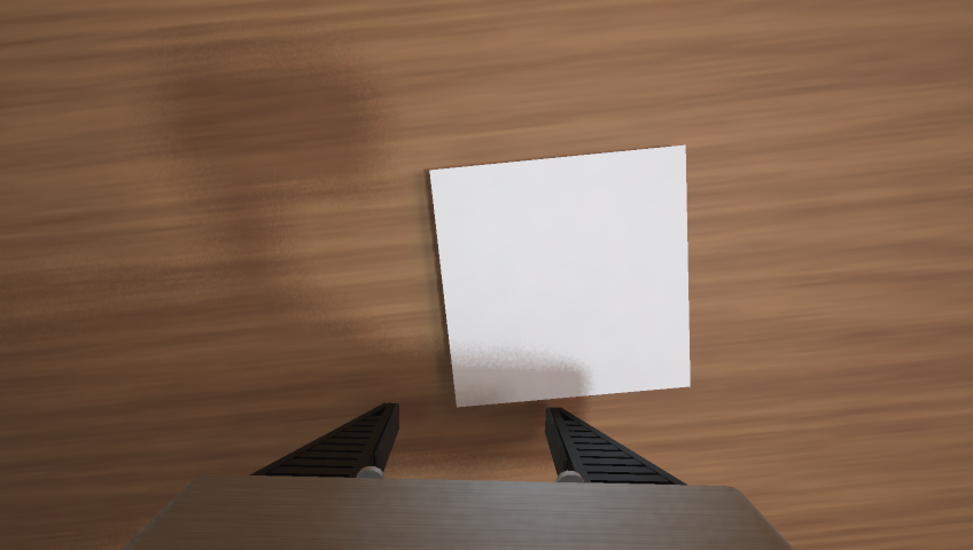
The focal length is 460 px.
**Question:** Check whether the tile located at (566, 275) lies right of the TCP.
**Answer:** yes

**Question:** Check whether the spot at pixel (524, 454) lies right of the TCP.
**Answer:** yes

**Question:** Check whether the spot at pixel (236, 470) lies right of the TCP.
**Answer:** no

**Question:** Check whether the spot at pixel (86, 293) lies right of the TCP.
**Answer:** no

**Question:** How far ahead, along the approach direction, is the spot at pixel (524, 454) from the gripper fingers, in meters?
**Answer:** ~0.006 meters

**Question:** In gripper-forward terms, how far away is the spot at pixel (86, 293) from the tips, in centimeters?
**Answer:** ~0.7 centimeters

